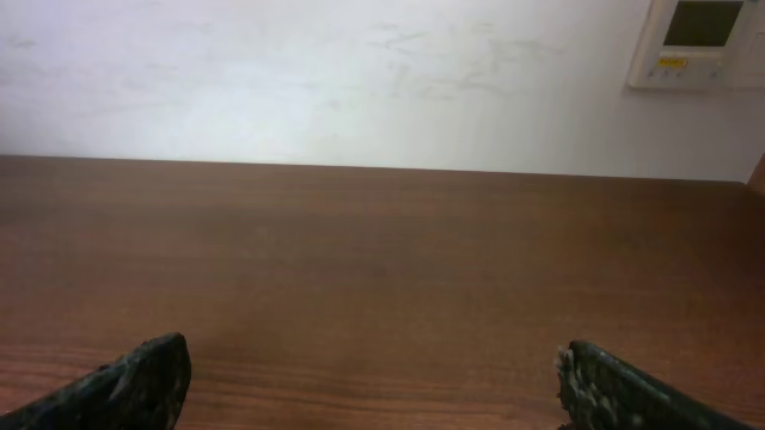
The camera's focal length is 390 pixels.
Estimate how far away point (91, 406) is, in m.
0.06
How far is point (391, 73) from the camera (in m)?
0.56
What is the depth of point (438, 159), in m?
0.62
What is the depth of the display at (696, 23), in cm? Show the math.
Actual size: about 8.1 cm
Edge pixels: (671, 23), (734, 23)
Apparent size = 734 - 671 = 63 px
Depth = focal length * actual size / apparent size = 390 * 8.1 / 63 = 50.1 cm
